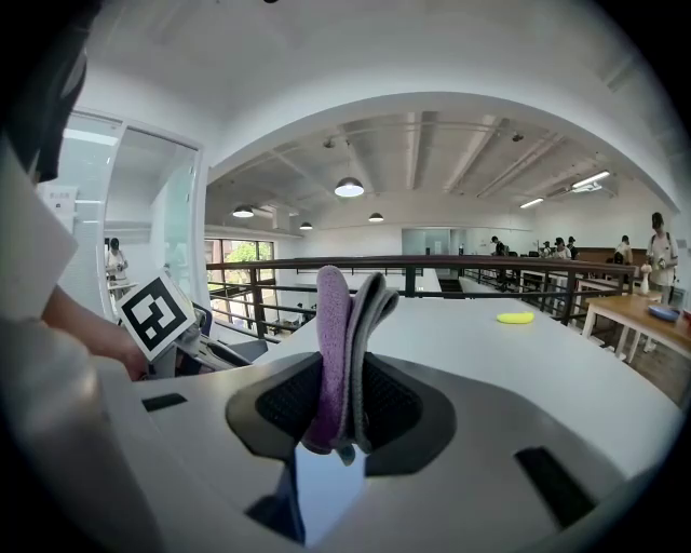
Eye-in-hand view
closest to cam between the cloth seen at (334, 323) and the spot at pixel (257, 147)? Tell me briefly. The cloth seen at (334, 323), by the look of it.
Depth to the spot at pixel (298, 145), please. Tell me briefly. Roughly 297 cm from the viewpoint.
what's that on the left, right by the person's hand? It's a white square tag with a black fiducial-style pattern on it.
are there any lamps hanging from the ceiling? yes, a few hanging lamps
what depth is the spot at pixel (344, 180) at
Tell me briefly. 262 cm.
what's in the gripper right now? folded purple and grey cloth
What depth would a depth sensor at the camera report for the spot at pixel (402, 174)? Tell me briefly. Roughly 486 cm.
